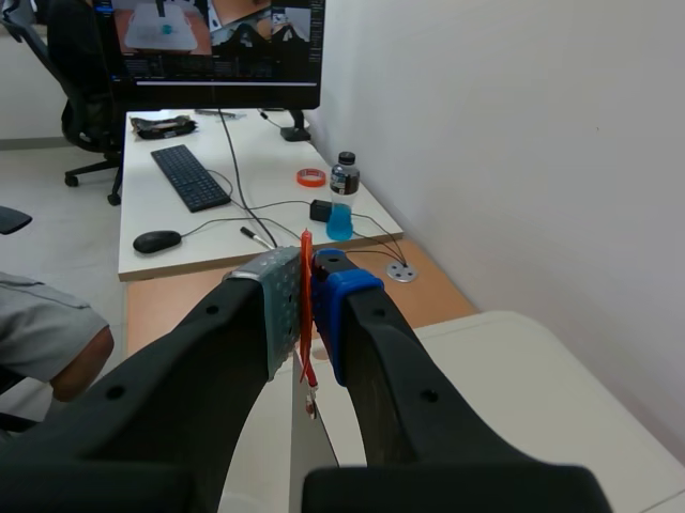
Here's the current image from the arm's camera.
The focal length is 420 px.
<question>distance camera the keyboard @ [193, 177]
Give it in cm. Tell me briefly.</question>
<answer>The depth of the keyboard @ [193, 177] is 122.1 centimeters.</answer>
<question>From the camera, how far is point [394, 207]? Give it in cm. Tell me briefly.</question>
<answer>The camera is separated from point [394, 207] by 119.0 centimeters.</answer>
<question>I'm wondering how far the keyboard @ [193, 177] is from point [599, 133]. Give it in cm. Tell me briefly.</question>
<answer>Between point [599, 133] and the keyboard @ [193, 177], the distance is 102.9 centimeters.</answer>
<question>what depth is point [39, 391] at
Give it in cm. Tell me briefly.</question>
<answer>In this image, the depth of point [39, 391] is roughly 144.5 centimeters.</answer>
